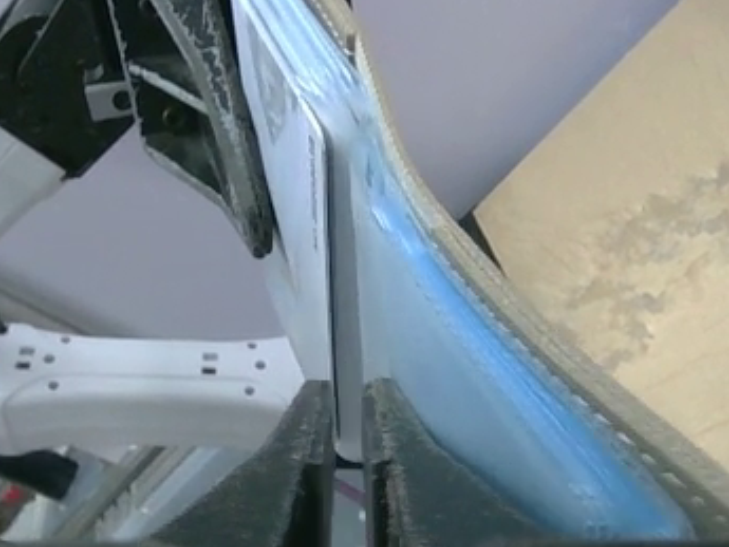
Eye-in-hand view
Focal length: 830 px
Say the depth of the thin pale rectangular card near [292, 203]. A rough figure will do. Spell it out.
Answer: one hundred fifty-three millimetres
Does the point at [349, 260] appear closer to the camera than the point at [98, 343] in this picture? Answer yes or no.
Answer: yes
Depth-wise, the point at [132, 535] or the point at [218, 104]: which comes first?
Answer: the point at [218, 104]
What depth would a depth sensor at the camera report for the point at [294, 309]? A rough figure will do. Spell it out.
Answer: one hundred seventy-six millimetres
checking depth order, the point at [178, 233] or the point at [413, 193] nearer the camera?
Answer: the point at [413, 193]
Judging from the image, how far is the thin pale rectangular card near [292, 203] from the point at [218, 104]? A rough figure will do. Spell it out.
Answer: thirty-five millimetres
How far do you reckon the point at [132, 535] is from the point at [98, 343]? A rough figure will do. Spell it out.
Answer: five hundred fifty-one millimetres
